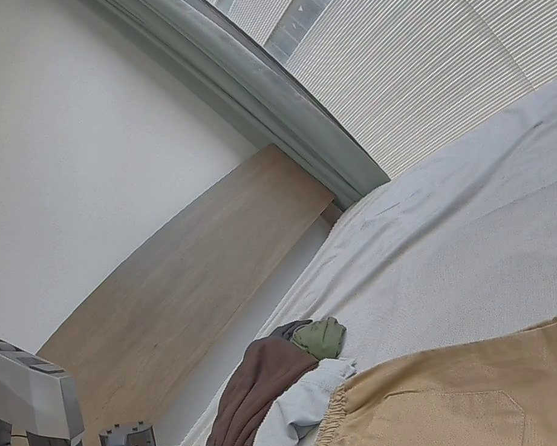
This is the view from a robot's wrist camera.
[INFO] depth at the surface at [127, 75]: 55.6 inches
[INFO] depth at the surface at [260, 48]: 55.8 inches
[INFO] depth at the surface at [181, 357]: 34.9 inches
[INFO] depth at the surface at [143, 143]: 50.5 inches
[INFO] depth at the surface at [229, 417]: 19.1 inches
